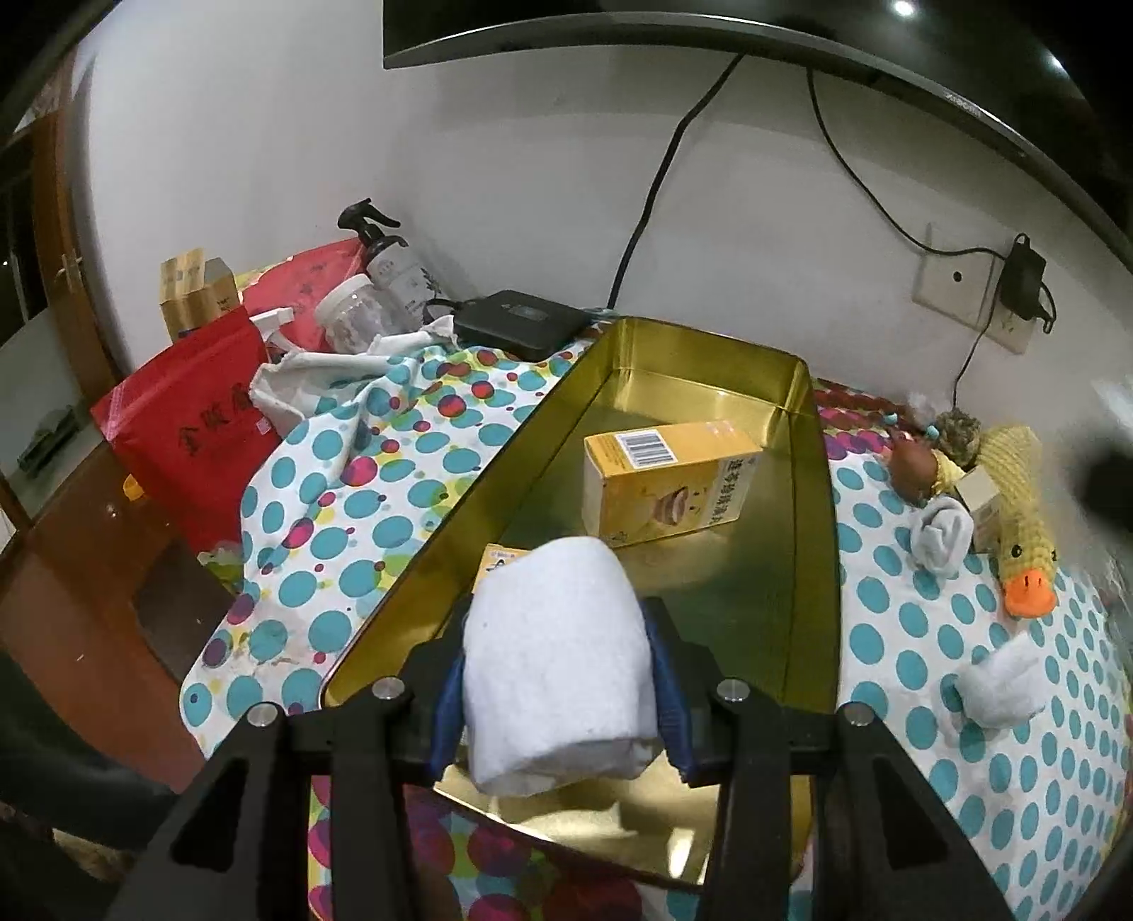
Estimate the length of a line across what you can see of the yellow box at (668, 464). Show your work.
Actual size ≈ 5.6 cm
Edge pixels: (663, 425), (677, 533)
Apparent size = √((677 − 663)² + (533 − 425)²) = 109 px
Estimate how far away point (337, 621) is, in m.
0.189
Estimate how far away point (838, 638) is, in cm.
12.2
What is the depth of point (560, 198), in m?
0.367
